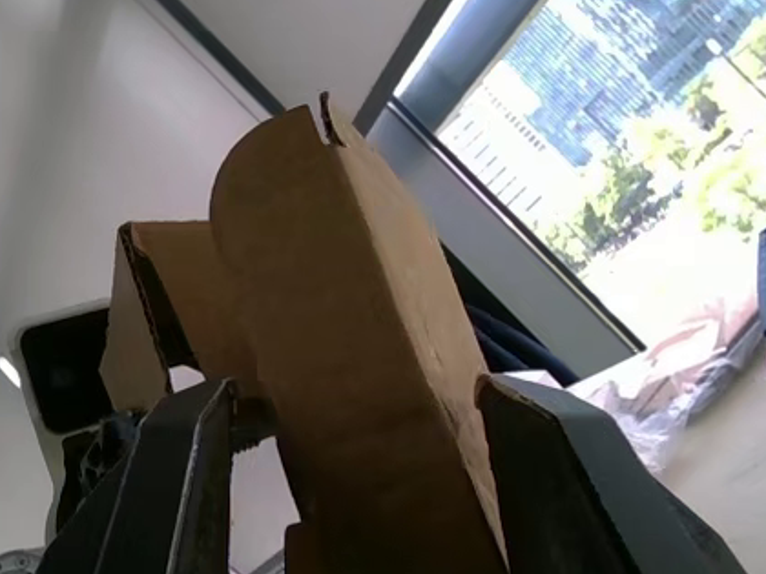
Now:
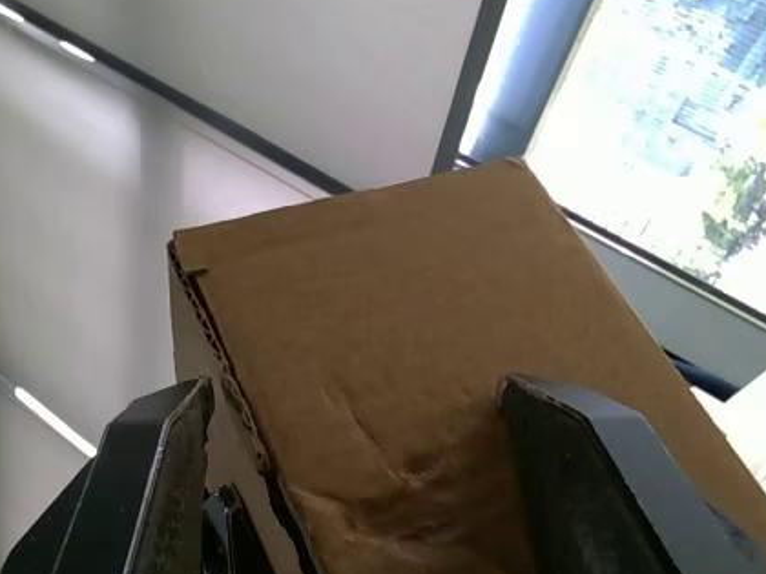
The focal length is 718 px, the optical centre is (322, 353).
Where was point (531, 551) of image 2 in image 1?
on the gripper
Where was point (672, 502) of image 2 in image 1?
on the gripper
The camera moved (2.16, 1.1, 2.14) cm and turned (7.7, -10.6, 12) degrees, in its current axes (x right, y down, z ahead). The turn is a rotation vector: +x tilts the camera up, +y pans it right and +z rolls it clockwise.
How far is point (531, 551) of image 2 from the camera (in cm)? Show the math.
Match in image 1: it moves with the camera, so can't triangulate
Depth ≈ 9.0 cm
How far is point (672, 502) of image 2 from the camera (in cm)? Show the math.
Match in image 1: it moves with the camera, so can't triangulate
Depth ≈ 6.8 cm
